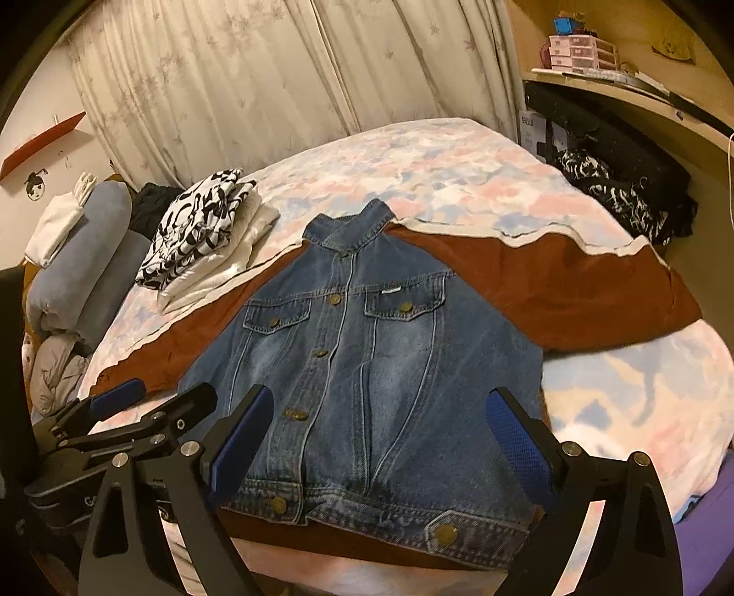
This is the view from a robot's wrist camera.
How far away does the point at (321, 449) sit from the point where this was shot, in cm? About 26.6 cm from the camera.
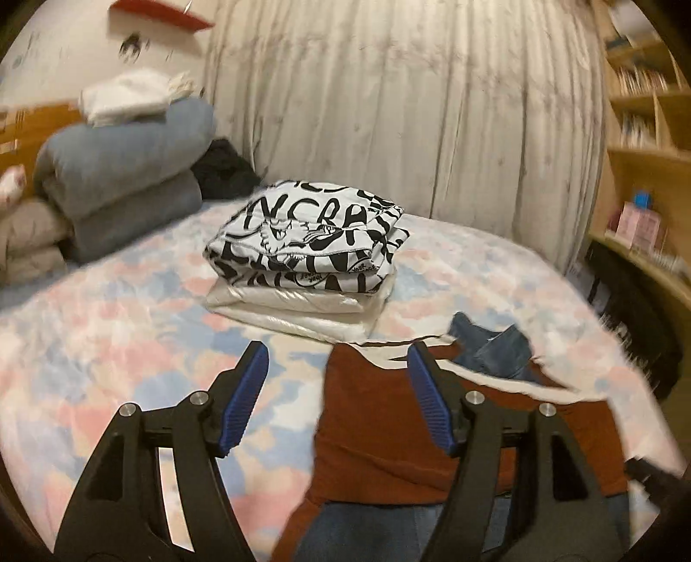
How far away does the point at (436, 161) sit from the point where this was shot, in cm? About 142.8 cm from the camera.
